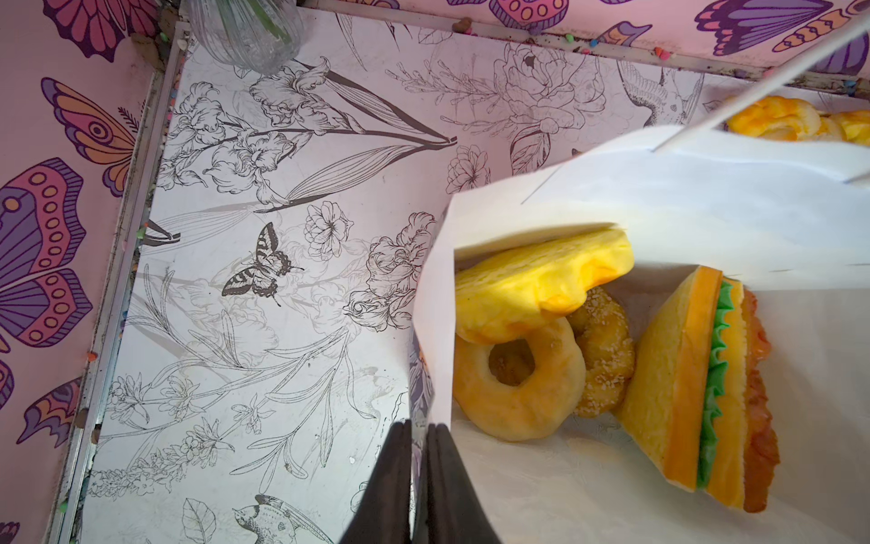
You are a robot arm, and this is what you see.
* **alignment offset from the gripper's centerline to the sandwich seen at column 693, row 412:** 164 mm right, then 70 mm down
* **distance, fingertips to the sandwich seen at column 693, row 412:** 191 mm
